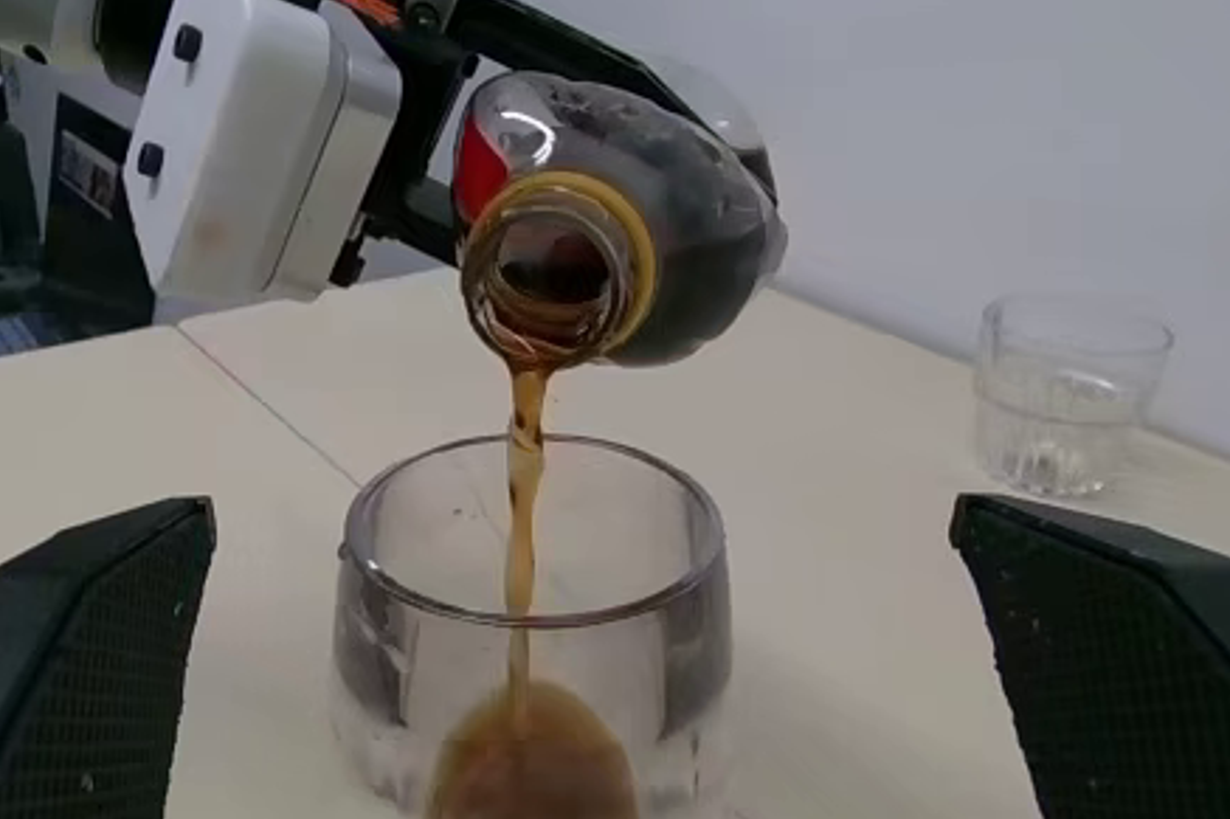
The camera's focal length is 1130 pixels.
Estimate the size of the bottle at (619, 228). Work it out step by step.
Physical size ≈ 4.1 cm
Edges: (619, 91), (619, 361)
Size in the image = 361 − 91 = 270 px
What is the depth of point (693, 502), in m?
0.207
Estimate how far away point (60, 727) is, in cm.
6.9
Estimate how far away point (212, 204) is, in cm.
17.5
